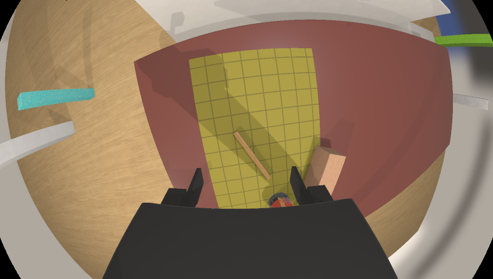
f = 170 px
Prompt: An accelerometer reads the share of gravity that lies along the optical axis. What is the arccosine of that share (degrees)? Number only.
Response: 16

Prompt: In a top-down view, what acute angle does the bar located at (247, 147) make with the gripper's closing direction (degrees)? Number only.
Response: 56

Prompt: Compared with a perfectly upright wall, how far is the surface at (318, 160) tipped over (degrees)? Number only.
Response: 0

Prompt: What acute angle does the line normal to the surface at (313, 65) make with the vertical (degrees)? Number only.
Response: 2

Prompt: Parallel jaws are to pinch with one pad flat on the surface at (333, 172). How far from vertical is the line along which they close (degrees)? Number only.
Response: 0

